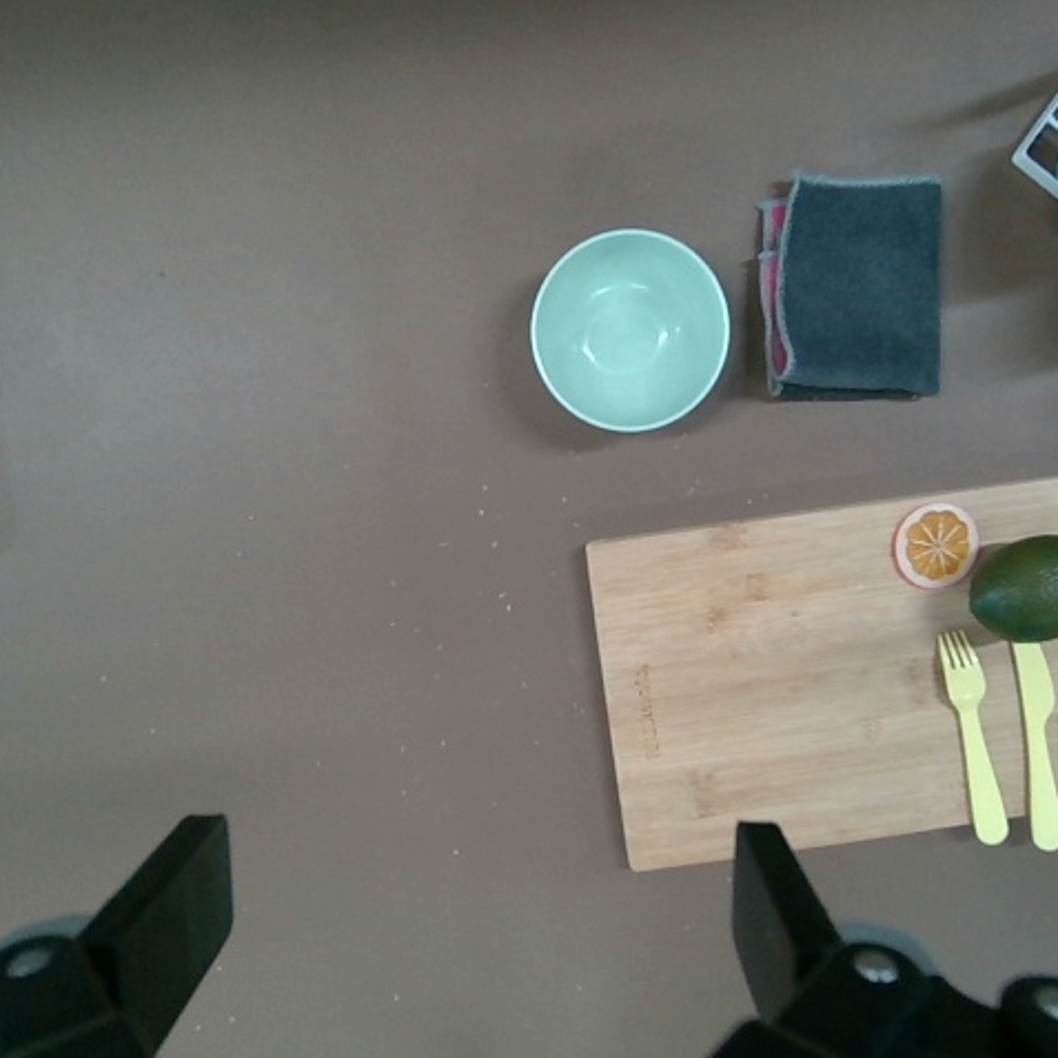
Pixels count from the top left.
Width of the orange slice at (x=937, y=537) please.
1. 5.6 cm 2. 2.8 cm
1.
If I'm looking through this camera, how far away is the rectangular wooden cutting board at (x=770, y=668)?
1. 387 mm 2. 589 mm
2.
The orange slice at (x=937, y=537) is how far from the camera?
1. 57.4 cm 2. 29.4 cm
1.
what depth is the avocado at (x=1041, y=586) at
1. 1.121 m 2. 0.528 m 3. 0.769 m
2.
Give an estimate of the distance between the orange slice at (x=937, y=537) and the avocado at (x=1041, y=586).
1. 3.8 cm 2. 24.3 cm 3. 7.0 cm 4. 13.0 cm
3.
